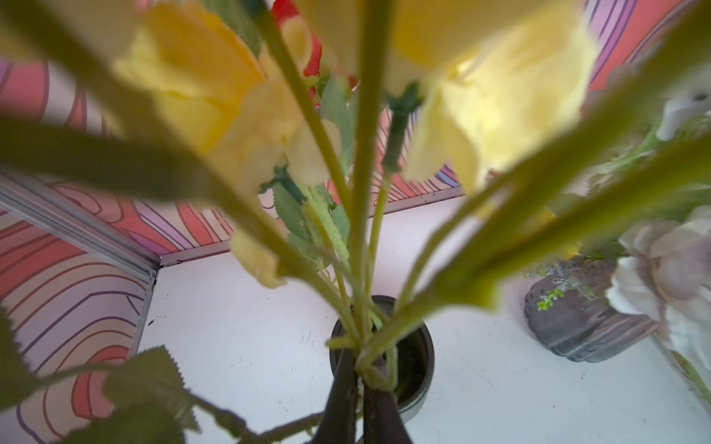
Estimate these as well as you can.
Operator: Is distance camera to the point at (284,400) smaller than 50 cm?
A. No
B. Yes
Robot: B
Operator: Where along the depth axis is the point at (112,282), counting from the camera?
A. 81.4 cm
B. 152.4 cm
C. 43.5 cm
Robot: C
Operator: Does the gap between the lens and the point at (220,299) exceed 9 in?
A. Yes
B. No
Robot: A
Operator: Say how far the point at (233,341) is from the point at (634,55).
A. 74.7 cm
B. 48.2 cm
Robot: A
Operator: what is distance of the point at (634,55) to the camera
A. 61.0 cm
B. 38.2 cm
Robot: B
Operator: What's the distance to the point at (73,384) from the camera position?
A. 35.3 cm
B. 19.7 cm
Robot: A
